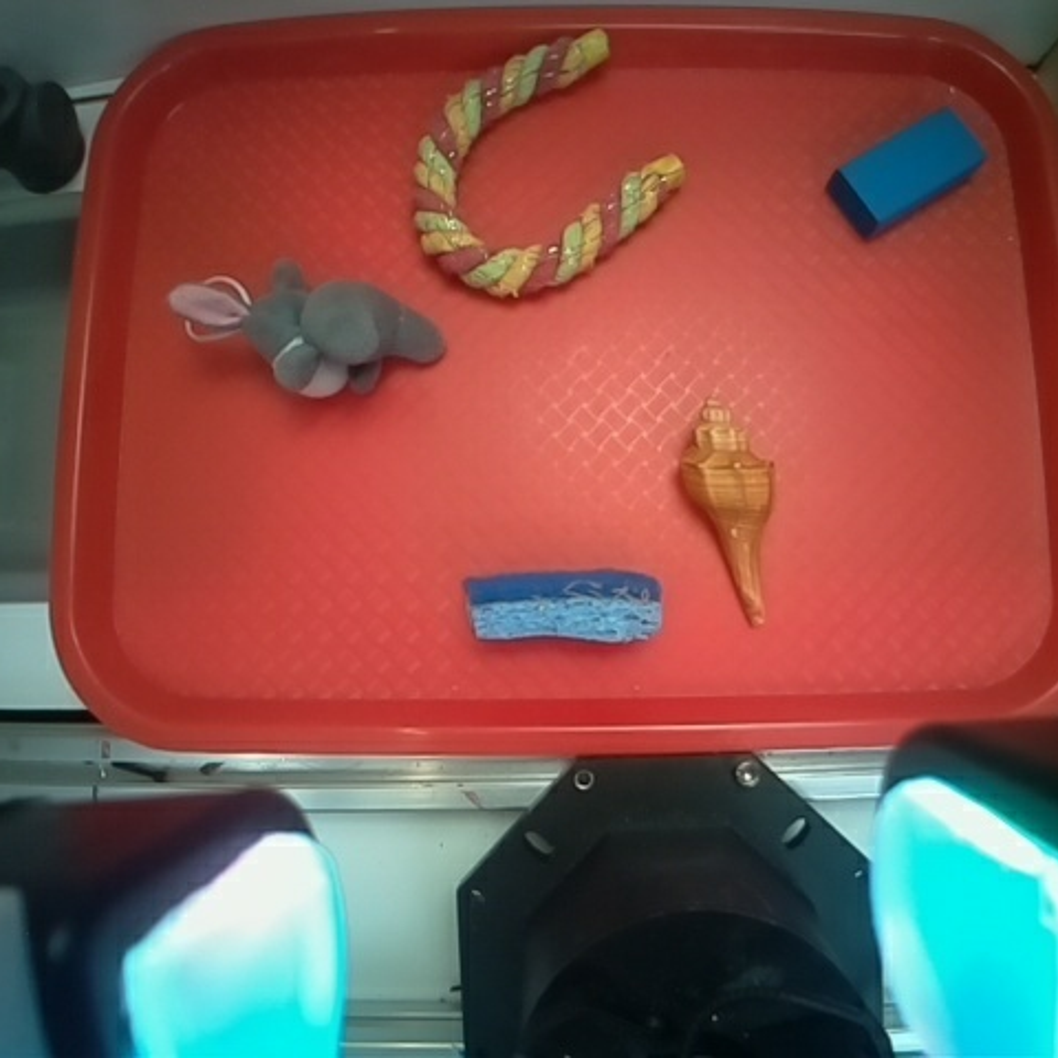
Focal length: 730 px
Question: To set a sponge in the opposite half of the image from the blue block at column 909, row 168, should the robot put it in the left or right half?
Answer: Left.

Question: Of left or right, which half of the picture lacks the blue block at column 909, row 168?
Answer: Left.

